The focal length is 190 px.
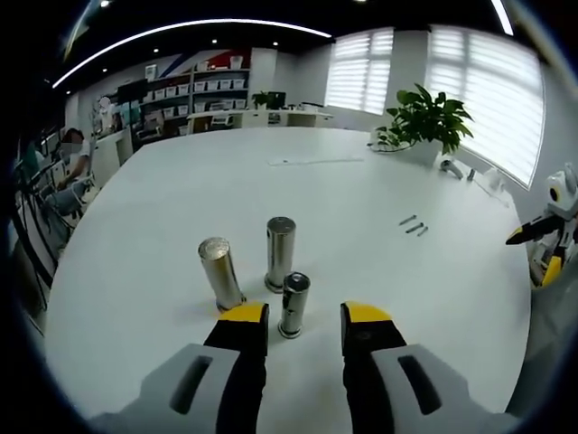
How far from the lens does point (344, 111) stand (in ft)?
10.61

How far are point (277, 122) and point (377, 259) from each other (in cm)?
445.5

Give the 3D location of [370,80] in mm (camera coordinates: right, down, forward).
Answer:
(1210, -2458, 2514)

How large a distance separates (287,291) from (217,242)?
0.169ft

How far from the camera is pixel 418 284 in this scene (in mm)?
171

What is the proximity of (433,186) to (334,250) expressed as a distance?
446 mm

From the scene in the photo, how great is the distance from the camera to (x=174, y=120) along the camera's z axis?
11.500ft

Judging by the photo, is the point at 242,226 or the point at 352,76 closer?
the point at 242,226

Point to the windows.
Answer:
(506, 99)

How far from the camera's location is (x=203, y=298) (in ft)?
0.45

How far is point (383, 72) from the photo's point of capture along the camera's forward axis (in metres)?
2.24

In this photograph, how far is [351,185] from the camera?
361 millimetres

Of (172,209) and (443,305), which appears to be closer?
(443,305)

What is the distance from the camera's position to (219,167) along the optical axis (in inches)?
14.91

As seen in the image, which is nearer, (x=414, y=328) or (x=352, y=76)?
(x=414, y=328)

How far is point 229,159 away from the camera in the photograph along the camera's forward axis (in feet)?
1.41

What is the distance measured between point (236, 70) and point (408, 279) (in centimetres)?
539.2

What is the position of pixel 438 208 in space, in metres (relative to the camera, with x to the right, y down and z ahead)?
(0.295, -0.027, 0.336)

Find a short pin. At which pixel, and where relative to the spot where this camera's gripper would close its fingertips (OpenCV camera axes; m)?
(295, 297), offset (-0.006, -0.021, -0.025)
